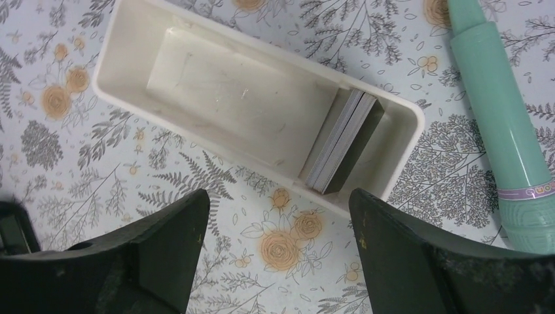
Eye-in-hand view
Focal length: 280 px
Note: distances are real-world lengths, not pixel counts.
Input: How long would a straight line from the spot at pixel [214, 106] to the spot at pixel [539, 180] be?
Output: 0.284 metres
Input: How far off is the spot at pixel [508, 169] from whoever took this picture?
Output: 0.223 metres
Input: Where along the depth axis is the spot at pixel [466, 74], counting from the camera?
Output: 0.231 metres
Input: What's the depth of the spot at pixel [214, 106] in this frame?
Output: 0.290 metres
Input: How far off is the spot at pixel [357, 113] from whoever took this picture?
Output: 0.213 metres
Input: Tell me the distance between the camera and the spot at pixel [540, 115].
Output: 0.240 metres
